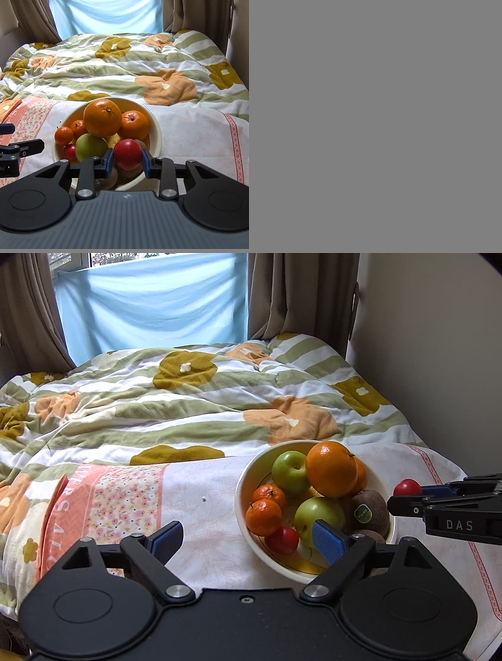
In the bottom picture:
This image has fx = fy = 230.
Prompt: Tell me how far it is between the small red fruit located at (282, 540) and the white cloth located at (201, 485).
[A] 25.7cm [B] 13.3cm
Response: [B]

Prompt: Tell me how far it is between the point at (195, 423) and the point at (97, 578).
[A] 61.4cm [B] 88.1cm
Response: [A]

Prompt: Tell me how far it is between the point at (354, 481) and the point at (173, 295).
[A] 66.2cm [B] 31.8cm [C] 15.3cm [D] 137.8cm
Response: [D]

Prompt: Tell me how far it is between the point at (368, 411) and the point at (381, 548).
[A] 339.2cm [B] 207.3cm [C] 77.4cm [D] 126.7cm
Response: [C]

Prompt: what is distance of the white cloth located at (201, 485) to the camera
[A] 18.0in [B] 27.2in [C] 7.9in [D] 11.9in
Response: [D]

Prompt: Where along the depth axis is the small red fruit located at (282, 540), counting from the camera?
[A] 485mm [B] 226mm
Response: [B]

